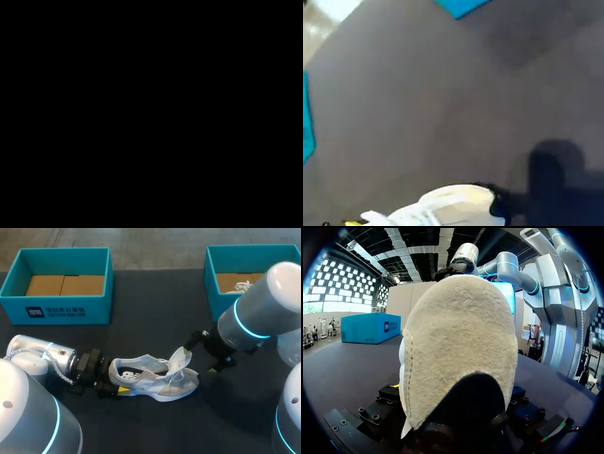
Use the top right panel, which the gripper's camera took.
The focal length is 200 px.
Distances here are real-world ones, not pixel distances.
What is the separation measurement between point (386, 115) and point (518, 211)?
0.25 metres

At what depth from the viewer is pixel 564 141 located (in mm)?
224

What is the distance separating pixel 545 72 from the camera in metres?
0.26

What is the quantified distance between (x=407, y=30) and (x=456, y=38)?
4.46 inches

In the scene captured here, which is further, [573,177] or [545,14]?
[545,14]

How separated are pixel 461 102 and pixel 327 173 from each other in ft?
1.03

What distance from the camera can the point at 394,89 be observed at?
0.34 m

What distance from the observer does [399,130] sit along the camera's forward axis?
1.021ft

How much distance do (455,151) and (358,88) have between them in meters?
0.25

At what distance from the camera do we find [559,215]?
0.20 metres

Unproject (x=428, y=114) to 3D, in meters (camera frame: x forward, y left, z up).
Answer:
(0.300, 0.037, -0.002)

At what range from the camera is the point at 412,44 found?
1.163ft

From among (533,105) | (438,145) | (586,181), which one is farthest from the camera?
(438,145)

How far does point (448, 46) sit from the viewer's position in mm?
323

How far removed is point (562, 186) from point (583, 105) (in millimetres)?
108

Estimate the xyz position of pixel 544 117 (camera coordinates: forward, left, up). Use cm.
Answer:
(24.1, -11.5, 0.0)

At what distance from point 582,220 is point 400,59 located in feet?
1.24

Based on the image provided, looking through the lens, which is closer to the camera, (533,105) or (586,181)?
(586,181)

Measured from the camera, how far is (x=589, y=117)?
8.65 inches

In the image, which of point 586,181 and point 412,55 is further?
point 412,55

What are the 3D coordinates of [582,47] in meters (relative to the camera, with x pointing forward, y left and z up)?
(0.246, -0.186, 0.109)

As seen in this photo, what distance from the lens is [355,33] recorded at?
0.45 m

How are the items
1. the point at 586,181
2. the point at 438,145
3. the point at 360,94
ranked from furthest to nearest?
1. the point at 360,94
2. the point at 438,145
3. the point at 586,181
